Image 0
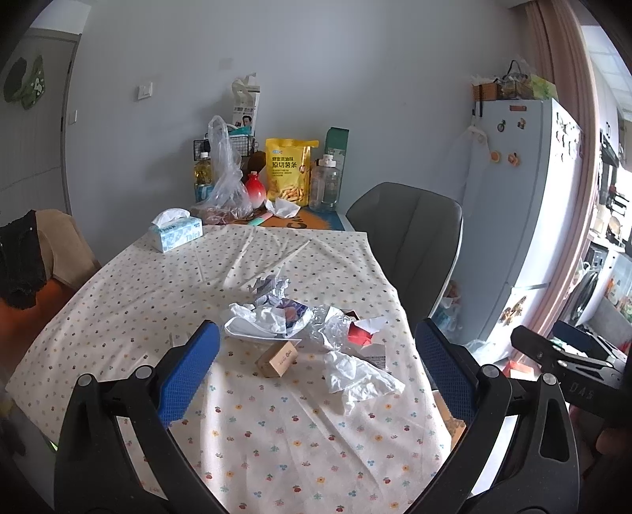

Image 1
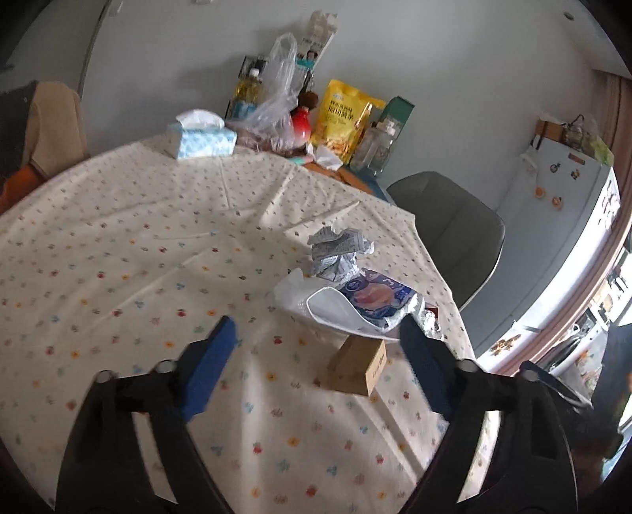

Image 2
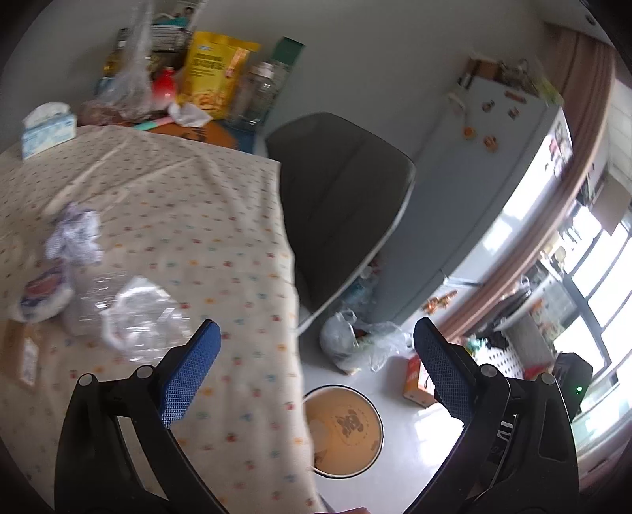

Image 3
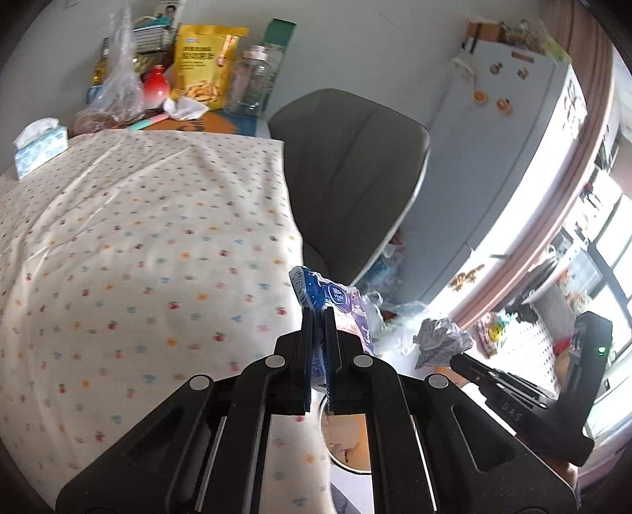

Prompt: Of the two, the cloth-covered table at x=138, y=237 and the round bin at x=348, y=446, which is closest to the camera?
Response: The cloth-covered table

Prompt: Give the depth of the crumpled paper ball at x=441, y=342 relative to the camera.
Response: Around 18.9 centimetres

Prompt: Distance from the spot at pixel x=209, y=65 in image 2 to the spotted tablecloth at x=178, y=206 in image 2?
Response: Around 55.2 centimetres

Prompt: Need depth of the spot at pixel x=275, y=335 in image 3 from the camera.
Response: Around 17.9 centimetres

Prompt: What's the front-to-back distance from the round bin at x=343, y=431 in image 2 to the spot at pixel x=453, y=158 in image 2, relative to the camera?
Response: Around 28.6 centimetres

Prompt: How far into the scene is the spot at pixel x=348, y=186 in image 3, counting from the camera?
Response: Around 63.3 centimetres

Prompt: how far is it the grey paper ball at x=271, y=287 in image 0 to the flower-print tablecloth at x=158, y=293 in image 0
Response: Around 24.2 centimetres

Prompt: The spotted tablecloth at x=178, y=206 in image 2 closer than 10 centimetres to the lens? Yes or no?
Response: No

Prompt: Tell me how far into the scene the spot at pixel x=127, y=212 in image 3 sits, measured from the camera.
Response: Around 21.6 centimetres

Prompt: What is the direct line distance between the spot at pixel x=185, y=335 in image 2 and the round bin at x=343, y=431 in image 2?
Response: Around 64.4 centimetres

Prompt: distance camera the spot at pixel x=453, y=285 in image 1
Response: Around 68.3 centimetres

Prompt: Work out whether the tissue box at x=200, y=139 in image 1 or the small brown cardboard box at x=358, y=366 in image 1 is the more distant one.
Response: The tissue box

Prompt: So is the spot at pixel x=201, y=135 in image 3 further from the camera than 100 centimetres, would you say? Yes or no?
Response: No

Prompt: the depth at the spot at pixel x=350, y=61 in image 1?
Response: Around 76.9 centimetres

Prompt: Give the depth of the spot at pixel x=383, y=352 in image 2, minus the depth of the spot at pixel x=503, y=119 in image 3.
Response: 31.5 centimetres

